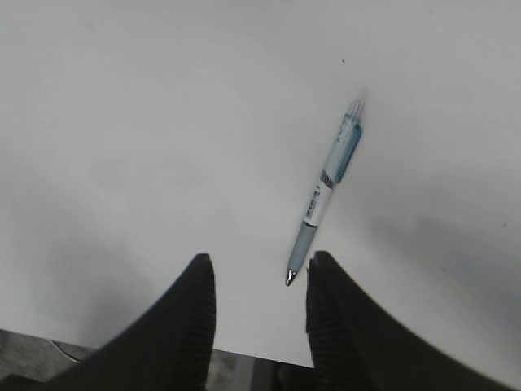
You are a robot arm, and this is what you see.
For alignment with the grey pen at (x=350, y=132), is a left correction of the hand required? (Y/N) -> N
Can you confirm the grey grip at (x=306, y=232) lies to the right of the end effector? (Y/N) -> Y
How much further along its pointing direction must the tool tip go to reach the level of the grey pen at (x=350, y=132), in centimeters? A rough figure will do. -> Something like 16 centimeters.
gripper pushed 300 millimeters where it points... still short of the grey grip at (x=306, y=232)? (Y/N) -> N
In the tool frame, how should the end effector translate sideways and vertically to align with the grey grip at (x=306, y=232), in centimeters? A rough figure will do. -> Go 4 centimeters to the right and 8 centimeters down.
